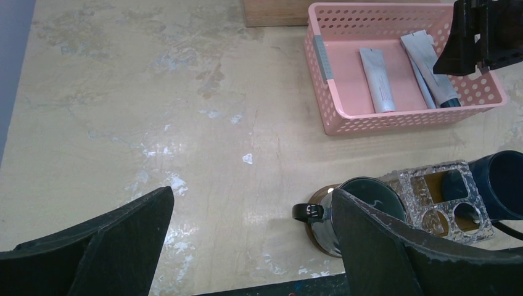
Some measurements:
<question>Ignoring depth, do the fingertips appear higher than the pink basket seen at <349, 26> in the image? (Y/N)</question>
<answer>N.</answer>
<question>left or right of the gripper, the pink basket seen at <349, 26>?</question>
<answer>Right.</answer>
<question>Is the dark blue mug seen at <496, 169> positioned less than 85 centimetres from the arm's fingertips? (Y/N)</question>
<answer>Y.</answer>
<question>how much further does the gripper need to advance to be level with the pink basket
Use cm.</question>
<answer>~40.7 centimetres.</answer>
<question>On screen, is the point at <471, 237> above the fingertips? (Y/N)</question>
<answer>N.</answer>
